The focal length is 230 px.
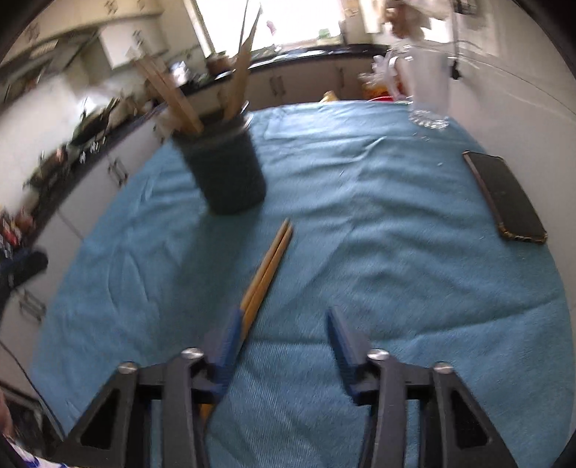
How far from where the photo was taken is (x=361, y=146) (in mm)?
288

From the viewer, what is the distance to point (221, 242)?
8.54 inches

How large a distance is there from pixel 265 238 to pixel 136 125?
4.303 ft

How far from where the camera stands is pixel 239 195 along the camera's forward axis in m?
0.23

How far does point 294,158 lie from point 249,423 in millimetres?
293

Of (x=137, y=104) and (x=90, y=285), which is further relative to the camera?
(x=137, y=104)

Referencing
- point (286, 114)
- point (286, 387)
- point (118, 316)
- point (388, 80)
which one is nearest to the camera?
point (286, 387)

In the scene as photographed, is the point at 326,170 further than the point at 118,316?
Yes

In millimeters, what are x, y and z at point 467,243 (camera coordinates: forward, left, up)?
(156, -160, -5)

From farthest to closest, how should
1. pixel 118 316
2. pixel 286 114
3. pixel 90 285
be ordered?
pixel 286 114, pixel 90 285, pixel 118 316

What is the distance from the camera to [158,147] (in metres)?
1.18

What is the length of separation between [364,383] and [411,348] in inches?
3.06

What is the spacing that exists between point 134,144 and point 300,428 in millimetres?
1391

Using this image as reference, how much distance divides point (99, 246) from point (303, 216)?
1.077ft

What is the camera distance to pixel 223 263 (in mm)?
198

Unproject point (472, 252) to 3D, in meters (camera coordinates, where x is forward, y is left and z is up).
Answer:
(0.149, -0.160, -0.012)

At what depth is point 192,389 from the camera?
57 millimetres

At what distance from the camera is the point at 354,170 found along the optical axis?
252 millimetres

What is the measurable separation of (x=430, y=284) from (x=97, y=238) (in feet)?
1.53

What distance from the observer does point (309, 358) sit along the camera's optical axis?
129mm

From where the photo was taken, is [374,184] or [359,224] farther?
[374,184]

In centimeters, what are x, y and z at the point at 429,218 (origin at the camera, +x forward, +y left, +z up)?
(18.3, -13.2, 1.6)

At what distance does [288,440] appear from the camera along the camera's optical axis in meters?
0.09
